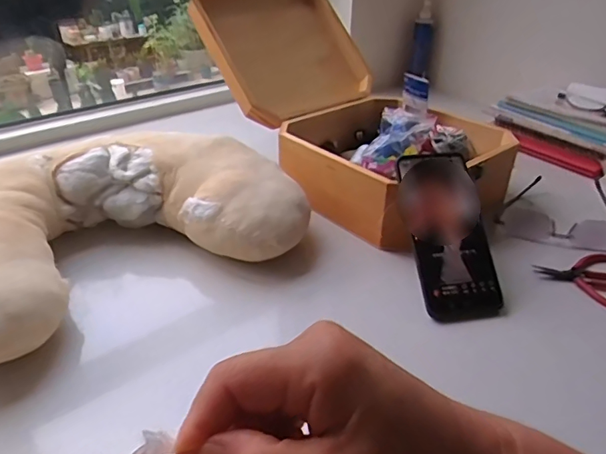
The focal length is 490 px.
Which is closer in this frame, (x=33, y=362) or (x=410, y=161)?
(x=33, y=362)

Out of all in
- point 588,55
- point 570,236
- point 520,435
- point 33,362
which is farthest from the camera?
point 588,55

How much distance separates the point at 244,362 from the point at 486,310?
1.130ft

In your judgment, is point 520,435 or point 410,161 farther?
point 410,161

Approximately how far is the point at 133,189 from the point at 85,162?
64 mm

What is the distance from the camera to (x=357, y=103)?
76.9 centimetres

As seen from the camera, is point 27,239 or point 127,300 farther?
point 127,300

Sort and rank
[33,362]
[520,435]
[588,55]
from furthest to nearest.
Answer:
[588,55] > [33,362] > [520,435]

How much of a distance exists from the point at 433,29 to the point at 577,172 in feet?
1.472

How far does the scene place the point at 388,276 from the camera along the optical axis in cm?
48.8

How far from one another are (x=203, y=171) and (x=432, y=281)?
0.268 m

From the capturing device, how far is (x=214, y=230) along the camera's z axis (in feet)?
1.632

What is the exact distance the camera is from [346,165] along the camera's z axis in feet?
1.833

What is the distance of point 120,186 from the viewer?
0.550m

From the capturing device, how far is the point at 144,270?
0.606 meters

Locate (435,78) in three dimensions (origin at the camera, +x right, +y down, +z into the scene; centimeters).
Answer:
(29.6, -33.4, 111.1)

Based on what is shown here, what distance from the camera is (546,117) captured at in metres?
0.796

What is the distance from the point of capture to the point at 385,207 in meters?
0.527

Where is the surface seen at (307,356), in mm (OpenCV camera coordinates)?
(2, 50, 191)

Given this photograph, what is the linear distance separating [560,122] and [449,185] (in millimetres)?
417

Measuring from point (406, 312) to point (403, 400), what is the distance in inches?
11.52

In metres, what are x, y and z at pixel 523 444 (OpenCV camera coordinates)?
(0.094, 0.093, 0.214)

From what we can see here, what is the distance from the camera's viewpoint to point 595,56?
0.933 m
